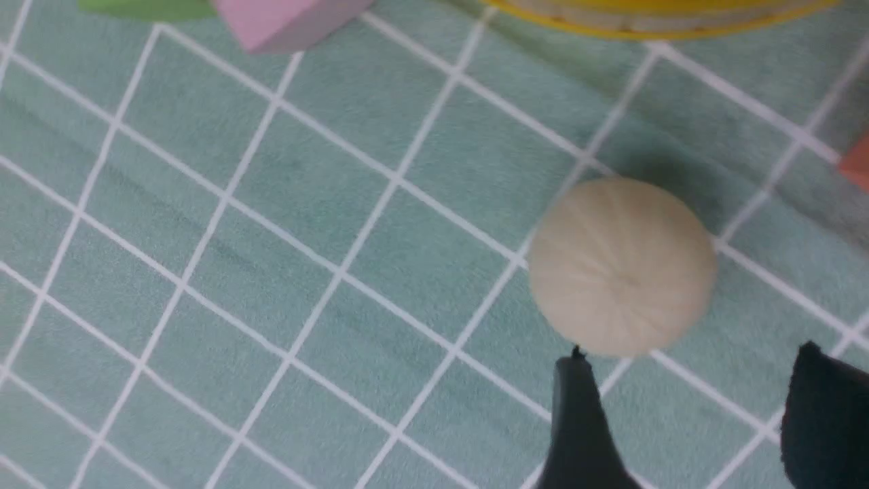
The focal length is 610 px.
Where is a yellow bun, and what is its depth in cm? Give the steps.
Pixel: (622, 265)
Endpoints: (559, 201), (682, 334)
Apparent size = √((682 - 559)² + (334 - 201)²) = 181 px
Real size ≈ 4.9 cm
Distance from the camera = focal length · real size / apparent size = 610 · 4.9 / 181 = 16.5 cm
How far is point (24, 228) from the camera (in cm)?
24.0
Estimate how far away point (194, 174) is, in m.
0.223
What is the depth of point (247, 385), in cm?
23.7
